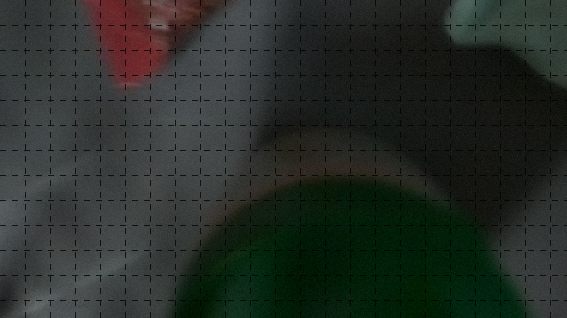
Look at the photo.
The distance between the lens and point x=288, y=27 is 17 cm.
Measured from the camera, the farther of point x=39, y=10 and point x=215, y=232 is point x=39, y=10.
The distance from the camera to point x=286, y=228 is 10 cm.
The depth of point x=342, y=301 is 10 cm.
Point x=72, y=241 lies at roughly 18 cm from the camera.
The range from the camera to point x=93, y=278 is 18 cm.
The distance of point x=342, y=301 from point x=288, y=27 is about 9 cm.
